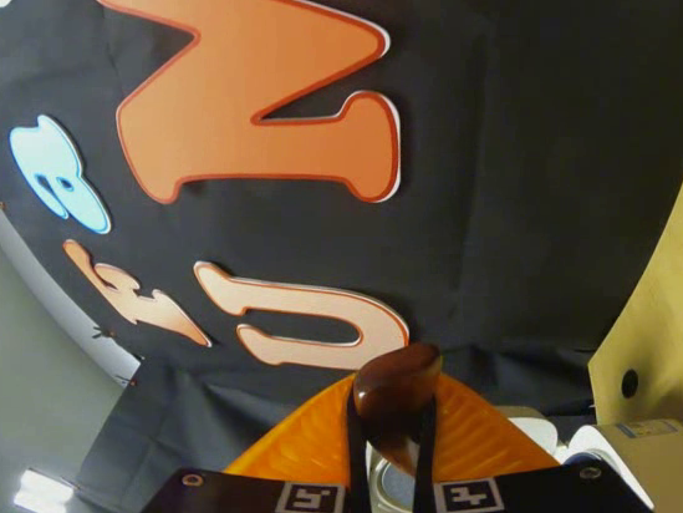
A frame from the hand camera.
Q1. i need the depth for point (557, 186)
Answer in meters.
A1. 0.364 meters

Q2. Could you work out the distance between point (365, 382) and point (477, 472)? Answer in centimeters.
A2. 4.1 centimeters

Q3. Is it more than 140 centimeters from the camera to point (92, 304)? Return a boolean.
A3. false

